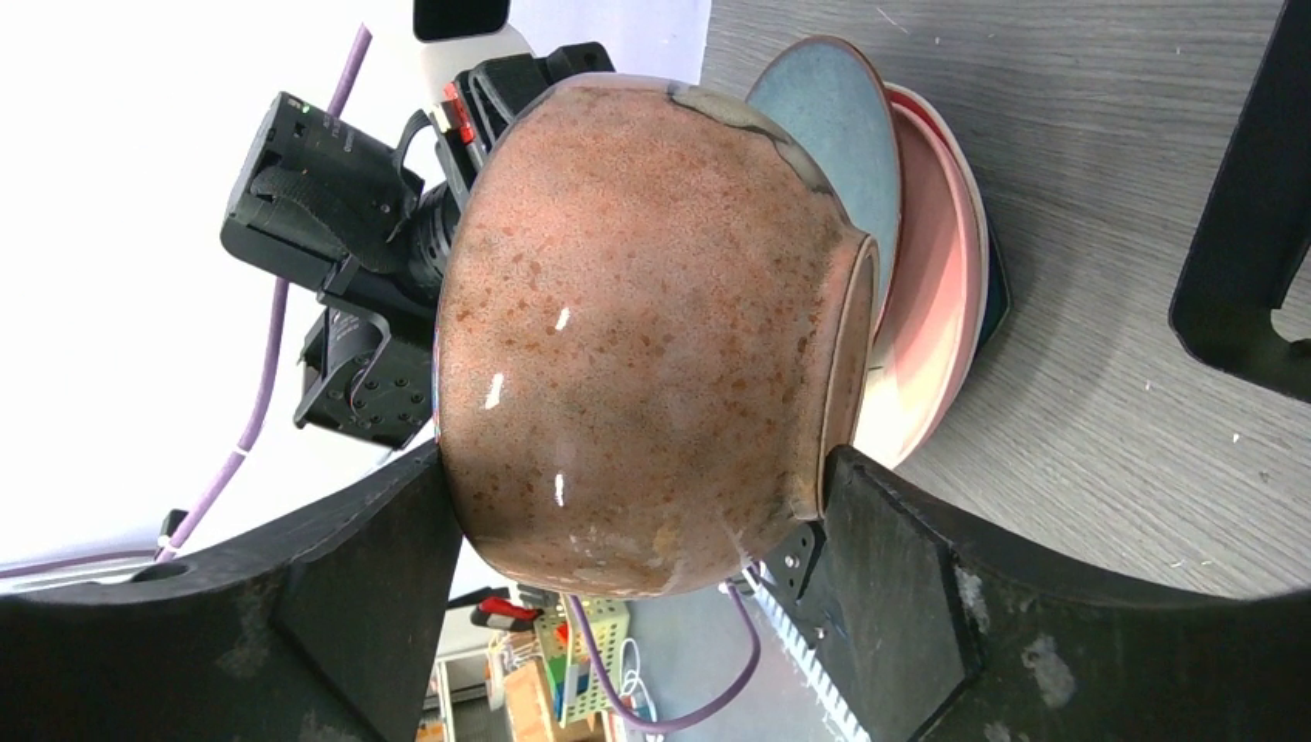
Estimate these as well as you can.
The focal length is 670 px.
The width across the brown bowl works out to 80 millimetres.
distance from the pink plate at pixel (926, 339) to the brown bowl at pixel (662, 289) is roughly 234 millimetres
